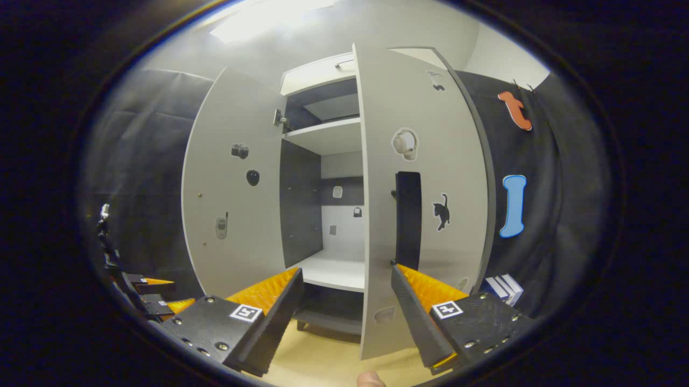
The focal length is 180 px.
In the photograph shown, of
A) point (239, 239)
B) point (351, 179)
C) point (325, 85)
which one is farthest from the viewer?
point (351, 179)

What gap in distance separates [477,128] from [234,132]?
0.495 m

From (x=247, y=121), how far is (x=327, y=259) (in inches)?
20.88

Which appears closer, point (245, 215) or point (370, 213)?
point (370, 213)

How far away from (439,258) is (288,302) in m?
0.242

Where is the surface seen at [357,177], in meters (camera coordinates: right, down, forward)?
(0.049, -0.085, 0.657)

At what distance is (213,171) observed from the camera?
23.7cm

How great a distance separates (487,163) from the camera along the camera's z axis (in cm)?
24.9

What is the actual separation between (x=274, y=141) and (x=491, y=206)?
0.516 m

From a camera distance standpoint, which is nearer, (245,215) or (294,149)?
(245,215)

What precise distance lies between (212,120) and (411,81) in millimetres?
369

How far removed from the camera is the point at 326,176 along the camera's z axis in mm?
674

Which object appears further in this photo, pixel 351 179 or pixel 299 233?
pixel 351 179

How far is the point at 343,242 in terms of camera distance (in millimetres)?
675

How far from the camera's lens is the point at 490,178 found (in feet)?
0.811

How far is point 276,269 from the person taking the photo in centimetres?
38.5

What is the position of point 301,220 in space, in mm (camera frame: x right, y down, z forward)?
(-138, 83, 534)

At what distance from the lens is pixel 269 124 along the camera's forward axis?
36.6 centimetres

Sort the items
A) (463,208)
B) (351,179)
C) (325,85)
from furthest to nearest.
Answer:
(351,179) → (325,85) → (463,208)

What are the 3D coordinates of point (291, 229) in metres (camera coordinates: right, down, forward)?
(-0.155, 0.107, 0.481)

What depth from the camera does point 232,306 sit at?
0.062 meters

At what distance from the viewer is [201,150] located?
206 mm

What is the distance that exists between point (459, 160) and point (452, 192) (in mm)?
69
